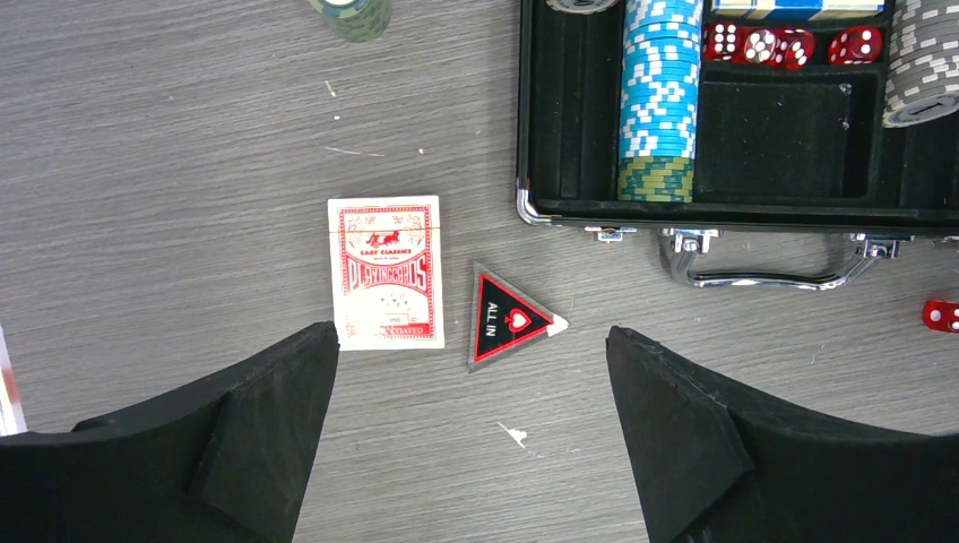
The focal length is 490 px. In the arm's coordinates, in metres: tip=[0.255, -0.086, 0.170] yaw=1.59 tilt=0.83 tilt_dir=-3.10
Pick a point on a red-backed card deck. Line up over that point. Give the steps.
Red-backed card deck: pixel (385, 229)
Where the gripper would land: (479, 293)
Offset right in the image ≈ -0.055 m
Offset up in the image ≈ 0.038 m
Image right, in the arm's axes = (cos(yaw), sin(yaw)) = (cos(1.59), sin(1.59)) = (-0.019, 1.000)
Image up, in the arm's axes = (-sin(yaw), cos(yaw)) = (-1.000, -0.019)
Move = offset right × image right + offset up × image up = -0.055 × (-0.019, 1.000) + 0.038 × (-1.000, -0.019) = (-0.037, -0.056) m
Goal = tip + move = (0.255, -0.086) + (-0.037, -0.056) = (0.218, -0.142) m
Distance to move = √((-0.037)² + (-0.056)²) = 0.067 m
Lined up before moving (within 0.02 m)? 0.067 ≥ 0.02, so no
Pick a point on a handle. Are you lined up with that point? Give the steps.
Handle: pixel (690, 240)
Where the gripper would land: (479, 293)
Offset right in the image ≈ 0.118 m
Offset up in the image ≈ 0.032 m
Image right, in the arm's axes = (cos(yaw), sin(yaw)) = (cos(1.59), sin(1.59)) = (-0.019, 1.000)
Image up, in the arm's axes = (-sin(yaw), cos(yaw)) = (-1.000, -0.019)
Move = offset right × image right + offset up × image up = 0.118 × (-0.019, 1.000) + 0.032 × (-1.000, -0.019) = (-0.034, 0.117) m
Goal = tip + move = (0.255, -0.086) + (-0.034, 0.117) = (0.221, 0.031) m
Distance to move = √((-0.034)² + 0.117²) = 0.122 m
Lined up (within 0.02 m)? 0.122 ≥ 0.02, so no
